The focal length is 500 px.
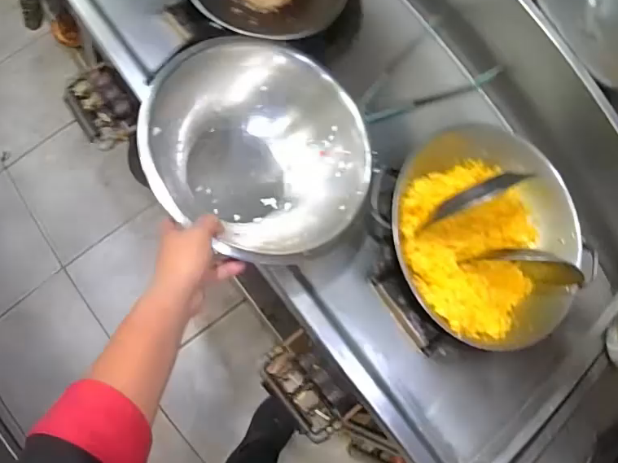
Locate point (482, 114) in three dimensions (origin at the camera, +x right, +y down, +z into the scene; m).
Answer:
(0.348, -0.244, 0.962)

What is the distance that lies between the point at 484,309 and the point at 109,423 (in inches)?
23.42

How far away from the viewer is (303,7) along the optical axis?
0.859 metres

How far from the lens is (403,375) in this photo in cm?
77.2

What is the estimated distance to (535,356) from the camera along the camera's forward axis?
831 millimetres

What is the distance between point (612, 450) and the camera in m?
0.815

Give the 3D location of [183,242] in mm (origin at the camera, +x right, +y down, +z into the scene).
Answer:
(-128, 10, 505)

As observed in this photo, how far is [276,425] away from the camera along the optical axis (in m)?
1.362

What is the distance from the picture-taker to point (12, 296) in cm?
132.8

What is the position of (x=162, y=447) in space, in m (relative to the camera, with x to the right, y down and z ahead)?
(-0.447, 0.638, 1.362)

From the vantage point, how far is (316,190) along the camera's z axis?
740 millimetres

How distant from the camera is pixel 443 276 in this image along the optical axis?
2.431ft

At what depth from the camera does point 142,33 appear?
0.809 meters
